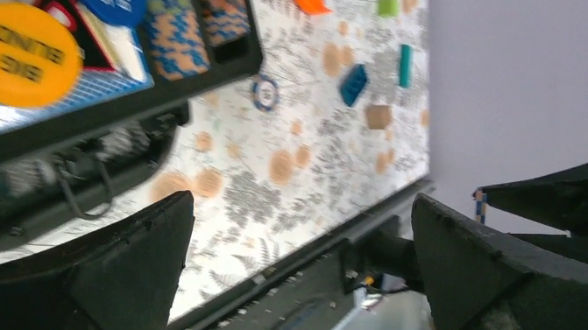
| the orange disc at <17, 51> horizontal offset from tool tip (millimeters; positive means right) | -131 |
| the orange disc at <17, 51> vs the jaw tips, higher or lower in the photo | higher |
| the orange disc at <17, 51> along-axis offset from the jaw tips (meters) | 0.064 |
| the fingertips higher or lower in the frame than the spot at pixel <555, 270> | higher |
